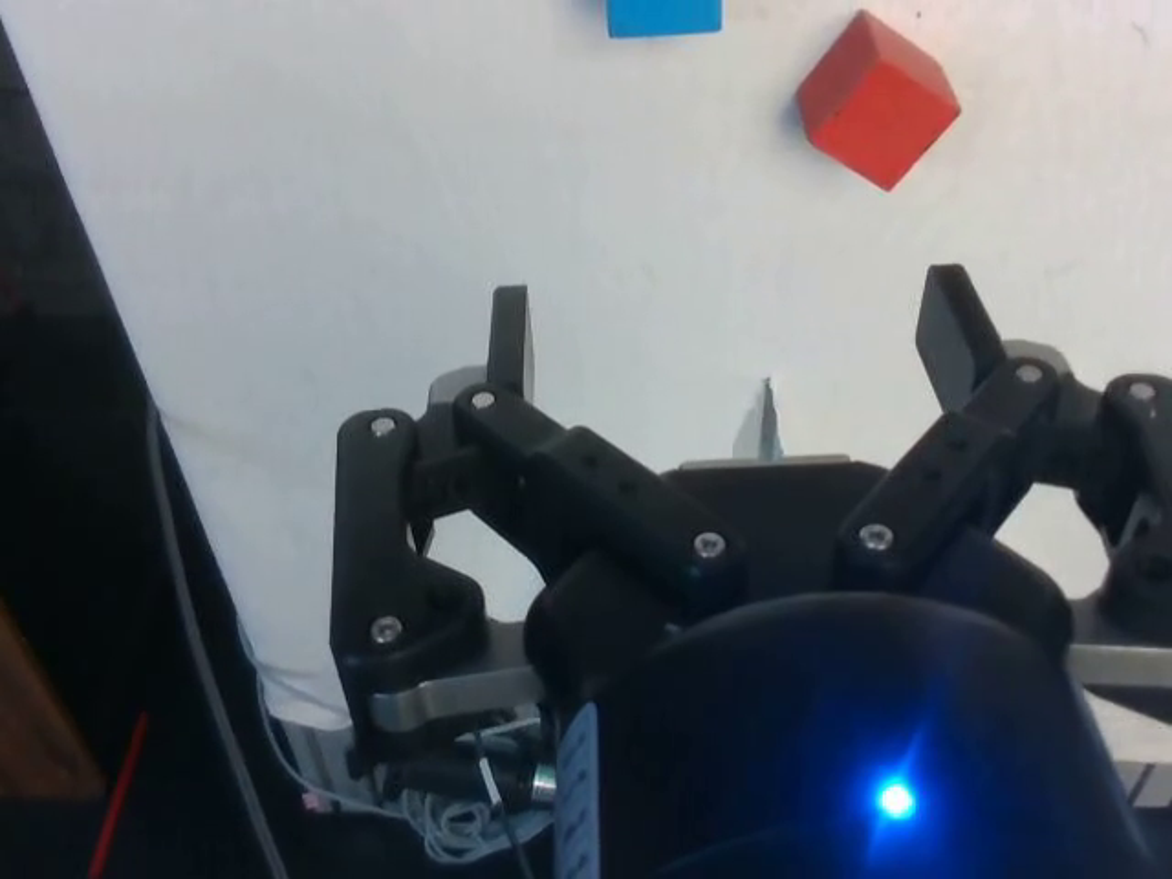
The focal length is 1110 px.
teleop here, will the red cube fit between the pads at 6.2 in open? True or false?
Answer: True
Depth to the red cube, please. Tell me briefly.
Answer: Close to 19.6 in.
